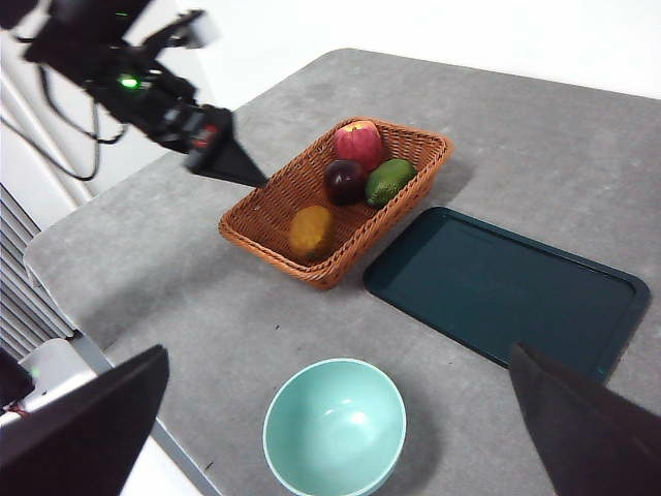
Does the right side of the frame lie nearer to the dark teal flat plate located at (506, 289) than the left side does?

yes

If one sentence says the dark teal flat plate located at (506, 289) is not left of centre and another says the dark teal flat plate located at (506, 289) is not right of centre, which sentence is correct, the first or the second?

the first

